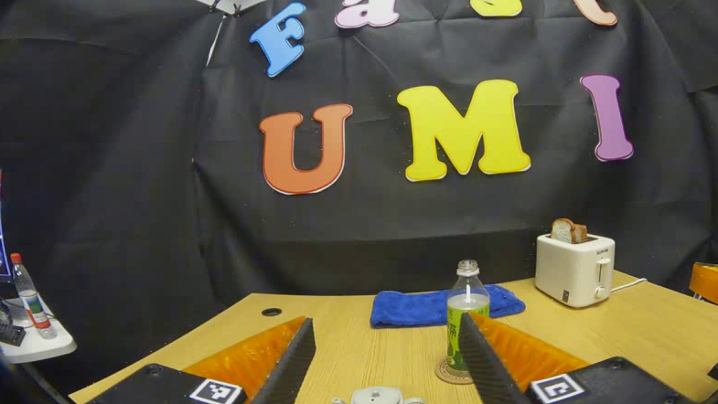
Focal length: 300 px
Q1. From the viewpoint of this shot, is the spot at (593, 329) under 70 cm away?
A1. yes

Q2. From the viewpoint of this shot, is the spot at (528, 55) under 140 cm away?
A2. yes

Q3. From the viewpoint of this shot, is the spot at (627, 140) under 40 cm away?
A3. no

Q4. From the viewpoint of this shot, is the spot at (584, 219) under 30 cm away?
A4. no

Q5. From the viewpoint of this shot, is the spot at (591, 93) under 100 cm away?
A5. yes

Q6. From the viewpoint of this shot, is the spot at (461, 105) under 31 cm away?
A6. no

